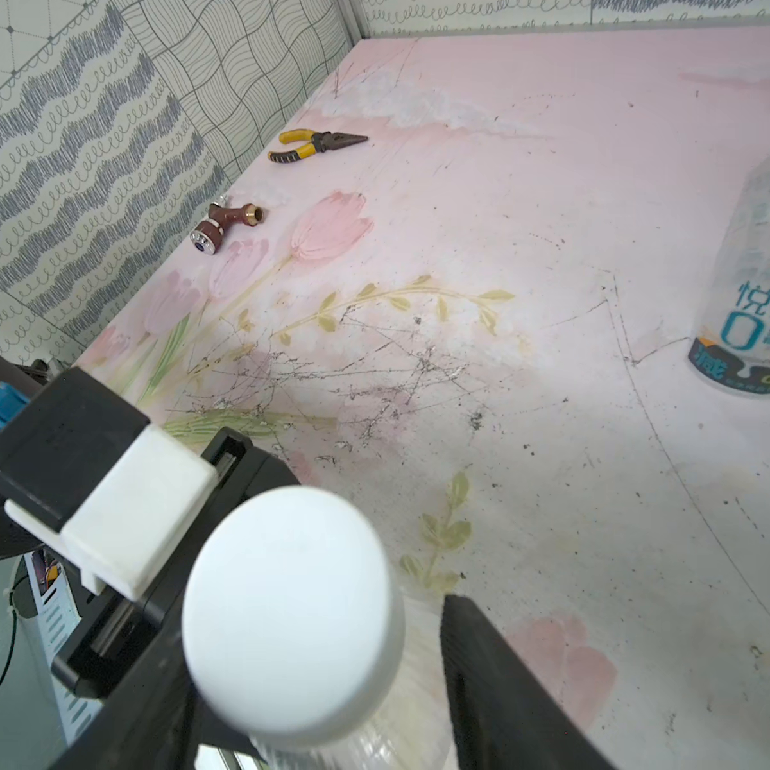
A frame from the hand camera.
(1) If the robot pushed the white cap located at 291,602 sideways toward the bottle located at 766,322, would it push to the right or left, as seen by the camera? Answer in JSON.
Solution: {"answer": "right"}
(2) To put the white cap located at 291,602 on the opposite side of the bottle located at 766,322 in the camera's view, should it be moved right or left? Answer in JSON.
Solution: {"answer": "right"}
